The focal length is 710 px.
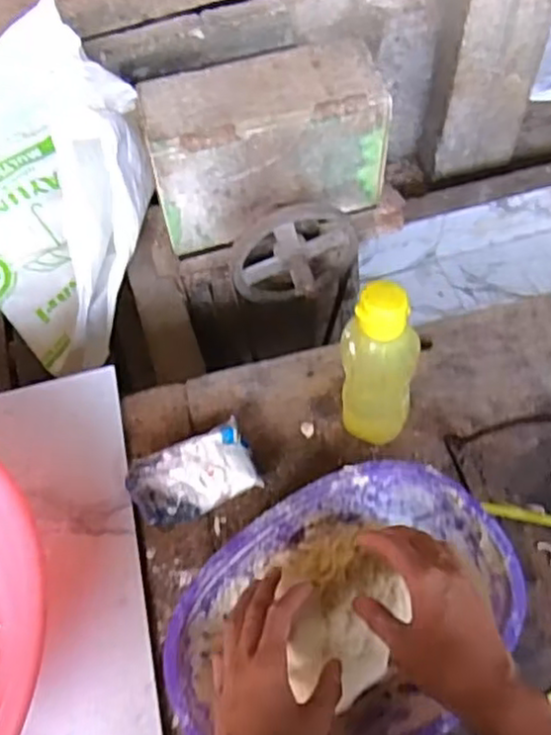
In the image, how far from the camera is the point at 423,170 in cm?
214.1

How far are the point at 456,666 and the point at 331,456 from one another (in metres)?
0.309

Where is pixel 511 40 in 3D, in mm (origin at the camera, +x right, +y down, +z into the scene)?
(593, -822, 1756)

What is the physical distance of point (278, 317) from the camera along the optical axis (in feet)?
3.890

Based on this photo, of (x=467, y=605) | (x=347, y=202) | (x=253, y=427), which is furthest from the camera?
(x=347, y=202)

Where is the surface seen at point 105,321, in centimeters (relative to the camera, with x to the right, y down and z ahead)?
(-27.3, -7.5, 112.7)

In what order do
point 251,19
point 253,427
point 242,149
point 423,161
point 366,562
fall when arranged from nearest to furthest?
point 366,562, point 253,427, point 242,149, point 251,19, point 423,161

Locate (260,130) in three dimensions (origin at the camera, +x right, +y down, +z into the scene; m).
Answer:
(-0.021, -0.330, 0.968)

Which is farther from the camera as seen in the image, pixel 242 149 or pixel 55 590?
pixel 242 149

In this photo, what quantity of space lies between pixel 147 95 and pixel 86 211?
251 mm

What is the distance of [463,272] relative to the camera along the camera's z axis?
1.916 metres

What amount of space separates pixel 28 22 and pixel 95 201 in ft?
1.668

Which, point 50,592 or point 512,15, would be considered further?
point 512,15

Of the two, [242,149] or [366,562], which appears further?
[242,149]

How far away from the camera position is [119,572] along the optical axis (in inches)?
27.17

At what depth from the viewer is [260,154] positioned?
101.1 centimetres

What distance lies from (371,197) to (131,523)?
2.266 feet

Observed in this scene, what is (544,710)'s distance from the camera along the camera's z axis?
0.453 meters

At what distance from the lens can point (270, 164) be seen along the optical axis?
103.7 cm

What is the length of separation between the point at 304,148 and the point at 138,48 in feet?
2.614

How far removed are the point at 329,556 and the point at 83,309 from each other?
666 millimetres

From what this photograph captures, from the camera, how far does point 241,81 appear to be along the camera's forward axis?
1007 mm

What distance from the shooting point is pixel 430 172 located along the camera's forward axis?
2.129m
